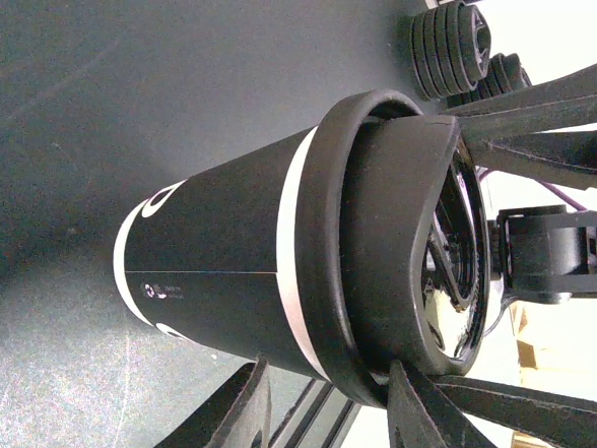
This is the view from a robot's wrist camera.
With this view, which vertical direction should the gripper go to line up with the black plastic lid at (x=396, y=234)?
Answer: up
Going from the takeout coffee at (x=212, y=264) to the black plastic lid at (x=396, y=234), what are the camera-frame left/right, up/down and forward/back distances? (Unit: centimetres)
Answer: 4.3 cm right, 0.7 cm up, 2.3 cm back
